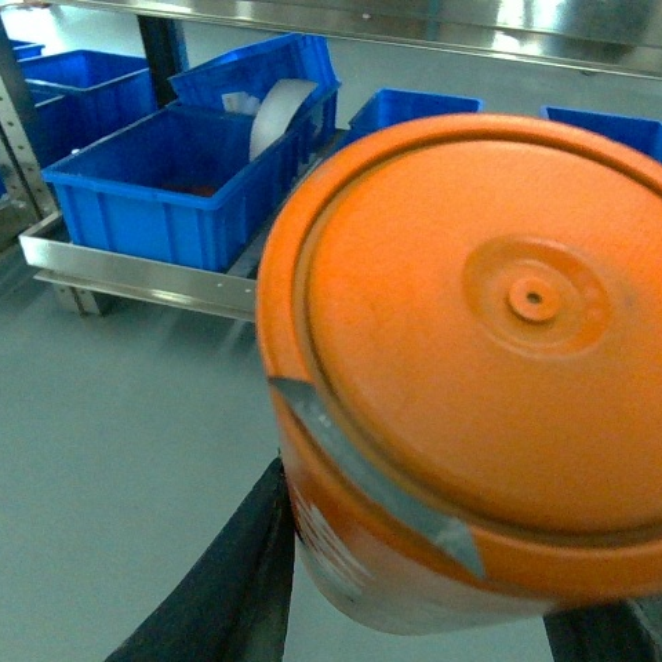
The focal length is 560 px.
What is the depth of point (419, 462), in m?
0.064
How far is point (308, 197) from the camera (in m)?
0.067
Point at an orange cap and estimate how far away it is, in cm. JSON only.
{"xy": [527, 331], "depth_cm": 6.7}
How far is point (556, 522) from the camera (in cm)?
6.3
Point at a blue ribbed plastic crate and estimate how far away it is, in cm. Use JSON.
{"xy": [111, 86], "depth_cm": 149.4}
